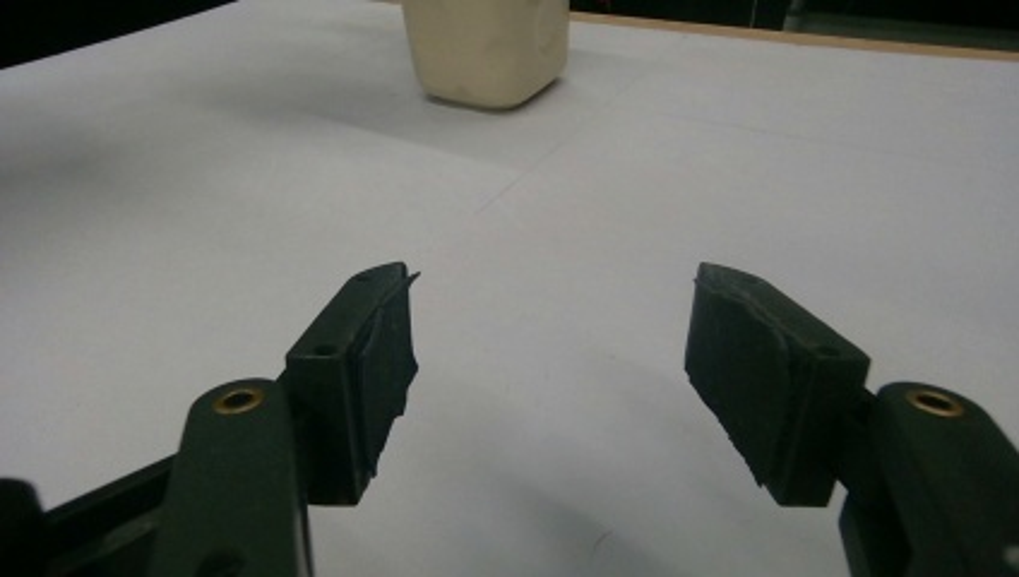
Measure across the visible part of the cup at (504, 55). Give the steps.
Physical size ~ 9.3 cm
Edge pixels: (412, 55), (565, 55)
Size in the image = 565 - 412 = 153 px
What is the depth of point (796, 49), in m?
0.360
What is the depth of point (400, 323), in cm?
9.2
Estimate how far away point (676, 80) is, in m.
0.330
